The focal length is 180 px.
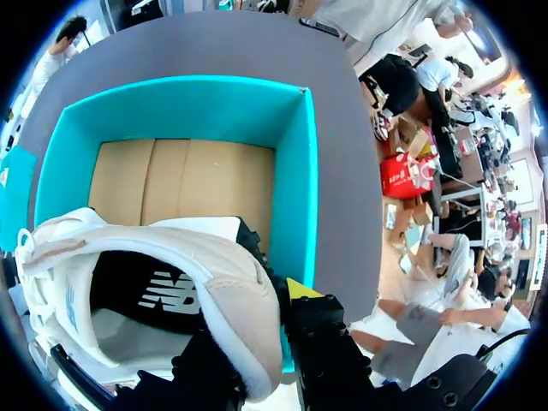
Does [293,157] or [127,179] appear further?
[127,179]

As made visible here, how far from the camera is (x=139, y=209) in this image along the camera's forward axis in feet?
0.762

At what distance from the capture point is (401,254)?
128.3cm

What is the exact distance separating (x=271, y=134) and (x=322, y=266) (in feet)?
0.755

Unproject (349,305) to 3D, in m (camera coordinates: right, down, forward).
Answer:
(0.151, 0.187, 0.296)

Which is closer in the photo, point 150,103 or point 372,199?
point 150,103

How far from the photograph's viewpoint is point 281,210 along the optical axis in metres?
0.233

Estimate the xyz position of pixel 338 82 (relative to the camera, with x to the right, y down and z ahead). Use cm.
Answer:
(17.1, -32.8, 36.1)

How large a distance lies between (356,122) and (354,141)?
0.062 m

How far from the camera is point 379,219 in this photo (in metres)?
0.331

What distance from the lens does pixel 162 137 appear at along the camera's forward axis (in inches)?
9.76

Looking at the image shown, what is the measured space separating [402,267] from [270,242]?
1603 millimetres

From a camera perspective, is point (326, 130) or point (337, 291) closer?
point (337, 291)

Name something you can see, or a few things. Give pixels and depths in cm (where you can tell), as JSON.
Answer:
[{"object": "beige sneaker", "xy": [172, 273]}, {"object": "teal shoebox", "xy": [300, 196], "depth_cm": 16.9}]

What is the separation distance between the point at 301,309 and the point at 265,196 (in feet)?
0.697

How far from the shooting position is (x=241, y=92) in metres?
0.164

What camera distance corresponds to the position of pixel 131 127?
201 mm

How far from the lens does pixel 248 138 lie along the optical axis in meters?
0.263
